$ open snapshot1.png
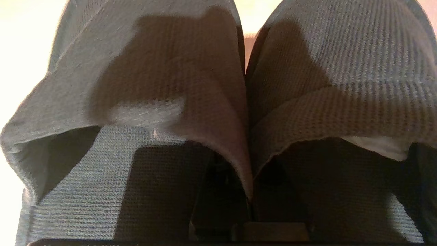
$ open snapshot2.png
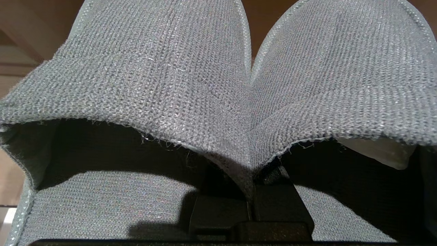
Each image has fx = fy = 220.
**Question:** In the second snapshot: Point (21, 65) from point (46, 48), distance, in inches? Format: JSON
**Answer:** {"value_in": 5.7}

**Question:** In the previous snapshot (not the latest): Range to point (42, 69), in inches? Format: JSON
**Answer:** {"value_in": 9.0}

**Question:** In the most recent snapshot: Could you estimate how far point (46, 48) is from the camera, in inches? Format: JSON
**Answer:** {"value_in": 26.8}

